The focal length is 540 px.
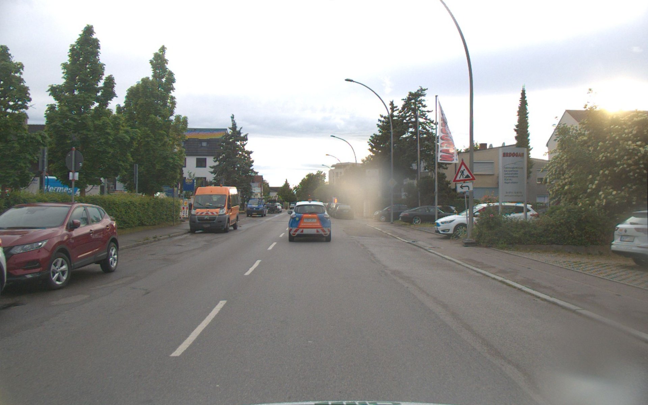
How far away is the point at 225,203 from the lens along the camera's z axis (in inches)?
1217

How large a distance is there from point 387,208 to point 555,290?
126ft

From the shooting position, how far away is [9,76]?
54.9 feet

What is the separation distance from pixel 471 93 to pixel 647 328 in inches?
578

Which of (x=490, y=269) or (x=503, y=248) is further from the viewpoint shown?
(x=503, y=248)

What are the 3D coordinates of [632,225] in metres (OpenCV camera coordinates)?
(7.44, 0.61, 13.36)

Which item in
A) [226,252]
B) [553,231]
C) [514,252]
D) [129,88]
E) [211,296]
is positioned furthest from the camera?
[129,88]

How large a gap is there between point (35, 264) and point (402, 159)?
44670mm

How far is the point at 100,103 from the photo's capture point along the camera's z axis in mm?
23941

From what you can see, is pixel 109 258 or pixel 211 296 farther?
pixel 109 258

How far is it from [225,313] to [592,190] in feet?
55.0

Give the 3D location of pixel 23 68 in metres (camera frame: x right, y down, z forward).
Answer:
(-9.60, -3.93, 17.11)

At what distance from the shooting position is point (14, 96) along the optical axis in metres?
16.8

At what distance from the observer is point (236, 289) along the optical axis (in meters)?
9.70

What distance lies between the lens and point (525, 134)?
51.0m

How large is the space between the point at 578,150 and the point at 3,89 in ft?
65.9

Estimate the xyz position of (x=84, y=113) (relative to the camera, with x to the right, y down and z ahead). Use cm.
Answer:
(-1053, -349, 2344)

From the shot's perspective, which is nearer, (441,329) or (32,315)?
(441,329)

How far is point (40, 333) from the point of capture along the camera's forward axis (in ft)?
21.9

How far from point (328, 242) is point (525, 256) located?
808 centimetres

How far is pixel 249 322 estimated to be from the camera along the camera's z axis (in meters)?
7.00

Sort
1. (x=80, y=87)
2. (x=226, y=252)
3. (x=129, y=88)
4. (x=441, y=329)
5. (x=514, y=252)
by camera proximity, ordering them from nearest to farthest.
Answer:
(x=441, y=329), (x=514, y=252), (x=226, y=252), (x=80, y=87), (x=129, y=88)

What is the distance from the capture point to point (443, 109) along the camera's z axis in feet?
116
